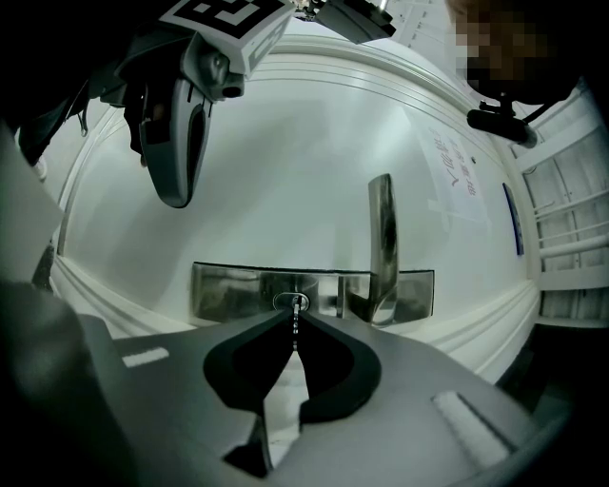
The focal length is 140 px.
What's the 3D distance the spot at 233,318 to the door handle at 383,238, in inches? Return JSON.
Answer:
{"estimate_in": 7}
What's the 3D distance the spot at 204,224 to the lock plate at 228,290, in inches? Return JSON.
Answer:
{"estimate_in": 4}
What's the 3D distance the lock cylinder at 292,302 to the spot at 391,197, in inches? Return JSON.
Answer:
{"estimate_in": 6}
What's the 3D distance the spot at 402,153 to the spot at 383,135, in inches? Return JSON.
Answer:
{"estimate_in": 2}
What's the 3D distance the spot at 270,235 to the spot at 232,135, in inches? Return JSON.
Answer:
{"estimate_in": 7}
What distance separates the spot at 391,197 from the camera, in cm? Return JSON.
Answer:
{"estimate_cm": 11}
